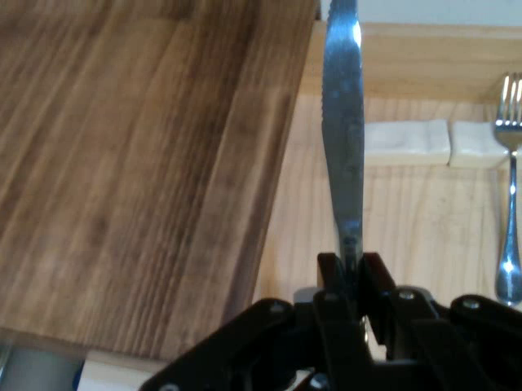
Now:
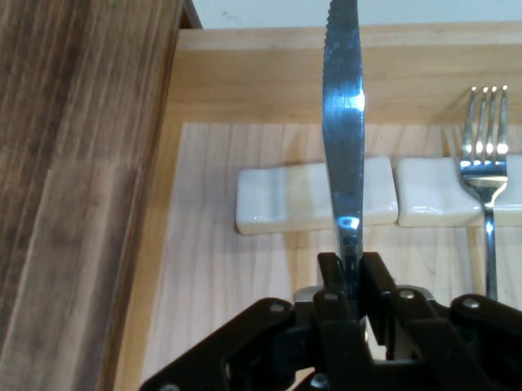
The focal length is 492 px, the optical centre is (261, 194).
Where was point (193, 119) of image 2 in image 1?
[304, 90]
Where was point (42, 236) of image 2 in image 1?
[233, 127]
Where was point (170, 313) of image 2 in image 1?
[283, 212]
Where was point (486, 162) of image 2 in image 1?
[514, 123]
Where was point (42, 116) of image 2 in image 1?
[230, 63]
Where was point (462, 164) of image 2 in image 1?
[497, 123]
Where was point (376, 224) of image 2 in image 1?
[433, 165]
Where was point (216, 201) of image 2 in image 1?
[318, 144]
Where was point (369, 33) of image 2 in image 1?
[441, 29]
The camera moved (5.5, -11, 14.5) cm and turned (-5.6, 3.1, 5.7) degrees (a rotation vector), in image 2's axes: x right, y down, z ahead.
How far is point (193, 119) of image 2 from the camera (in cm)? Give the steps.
Match in image 1: (304, 90)
Lens distortion: small
Corrected for the turn = (304, 90) rotated by (5.6, -3.1, -5.7) degrees = (265, 36)
Disparity in y = 36 − 119 = -83 px
Pixels from centre = 36 − 194 = -158 px
Depth = (focal length × move down − pixels from centre × move ahead) / disparity = (492 × (-11) − (-158) × 14.5) / (-83) = (-5412 − (-2291)) / (-83) = -3121 / (-83) = 37.6 cm
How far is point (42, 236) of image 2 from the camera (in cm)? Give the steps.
Match in image 1: (233, 127)
Lens distortion: small
Corrected for the turn = (233, 127) rotated by (5.6, -3.1, -5.7) degrees = (196, 81)
Disparity in y = 81 − 236 = -155 px
Pixels from centre = 81 − 194 = -113 px
Depth = (focal length × move down − pixels from centre × move ahead) / disparity = (492 × (-11) − (-113) × 14.5) / (-155) = (-5412 − (-1638.5)) / (-155) = -3773.5 / (-155) = 24.3 cm
